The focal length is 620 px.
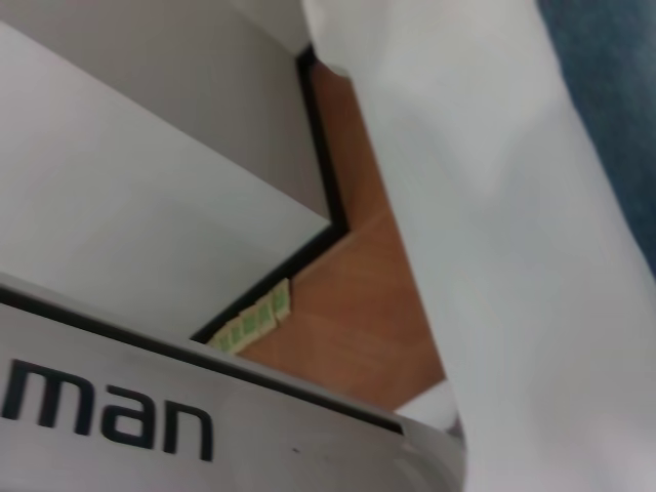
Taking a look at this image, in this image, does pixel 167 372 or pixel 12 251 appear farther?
pixel 12 251

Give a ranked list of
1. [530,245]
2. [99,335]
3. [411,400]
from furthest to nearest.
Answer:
[411,400]
[99,335]
[530,245]

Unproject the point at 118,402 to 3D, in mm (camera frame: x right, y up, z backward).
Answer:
(-148, -106, -427)

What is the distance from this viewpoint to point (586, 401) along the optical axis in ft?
0.806

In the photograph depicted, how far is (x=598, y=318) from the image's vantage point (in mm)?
256

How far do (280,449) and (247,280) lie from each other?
1186 millimetres

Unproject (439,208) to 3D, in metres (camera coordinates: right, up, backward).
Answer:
(0.058, 0.022, -0.344)

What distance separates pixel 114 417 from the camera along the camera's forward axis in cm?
41.6

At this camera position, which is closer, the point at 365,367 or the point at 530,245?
the point at 530,245

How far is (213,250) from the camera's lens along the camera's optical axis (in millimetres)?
1576

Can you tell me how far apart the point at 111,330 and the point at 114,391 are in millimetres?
57

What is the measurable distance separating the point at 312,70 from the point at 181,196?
84.0 centimetres

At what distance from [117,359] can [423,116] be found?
27.7 cm

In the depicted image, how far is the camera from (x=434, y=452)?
0.731 meters

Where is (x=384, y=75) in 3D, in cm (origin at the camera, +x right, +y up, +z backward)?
(3.5, 12.0, -43.5)

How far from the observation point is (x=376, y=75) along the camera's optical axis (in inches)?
17.42

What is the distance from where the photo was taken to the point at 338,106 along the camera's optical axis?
6.111 ft

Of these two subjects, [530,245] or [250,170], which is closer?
[530,245]

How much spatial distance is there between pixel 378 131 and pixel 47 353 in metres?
0.262

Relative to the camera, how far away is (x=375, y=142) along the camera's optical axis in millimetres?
410

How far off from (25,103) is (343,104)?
3.032 feet

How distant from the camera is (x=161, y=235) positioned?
1502mm

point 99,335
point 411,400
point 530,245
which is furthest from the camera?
point 411,400
